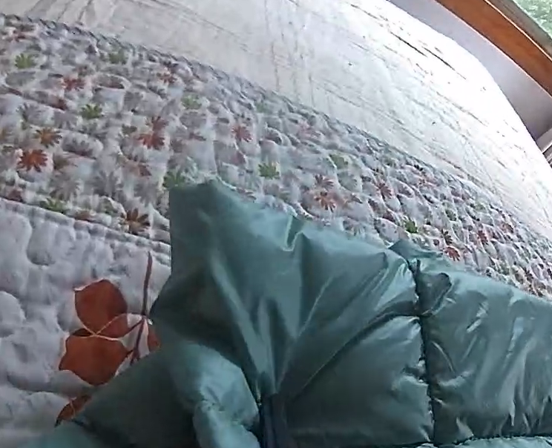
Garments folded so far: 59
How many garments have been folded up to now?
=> So far, 59 garments have been folded.
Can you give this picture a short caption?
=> Puffer jacket on a floral quilt
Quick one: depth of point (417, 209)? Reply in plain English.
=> The camera is separated from point (417, 209) by 0.309m.
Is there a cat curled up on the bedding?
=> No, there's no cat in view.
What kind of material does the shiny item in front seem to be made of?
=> It seems to be made of a smooth synthetic fabric, something like nylon.
